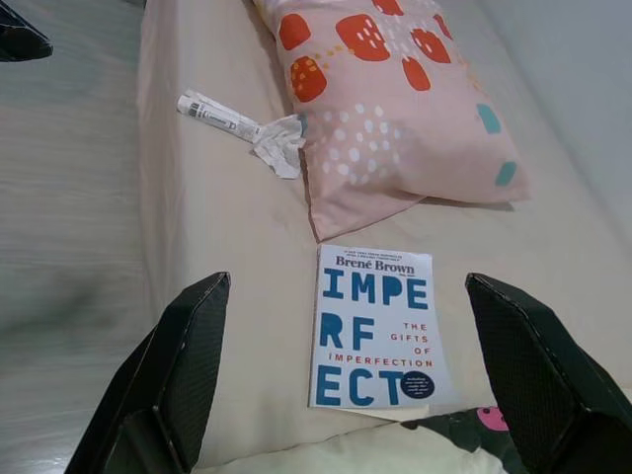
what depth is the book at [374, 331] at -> 0.480 meters
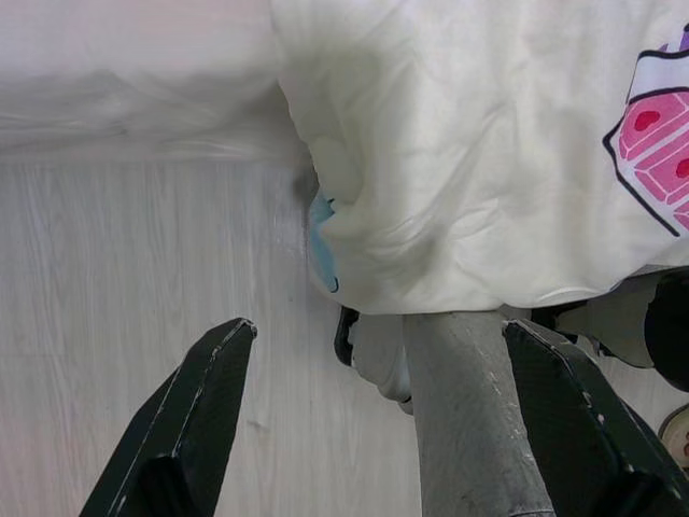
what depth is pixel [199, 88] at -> 0.234 meters
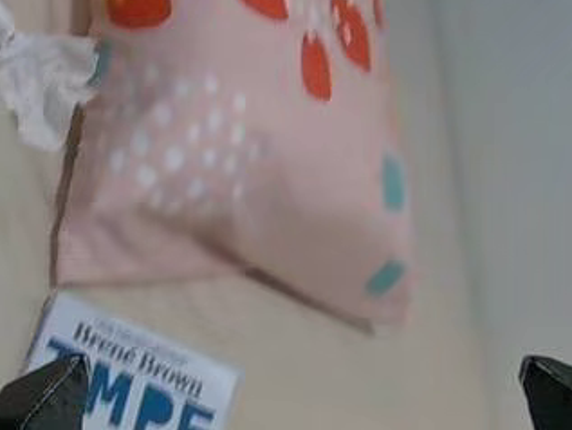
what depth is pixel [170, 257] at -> 0.600 meters
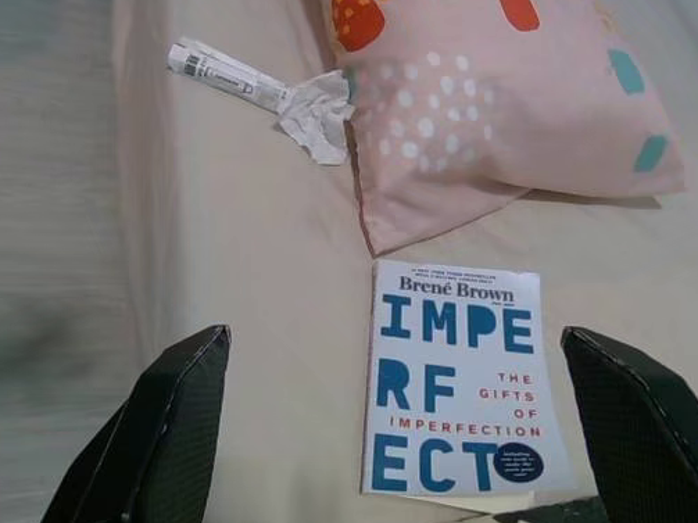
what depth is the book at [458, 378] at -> 0.467 meters
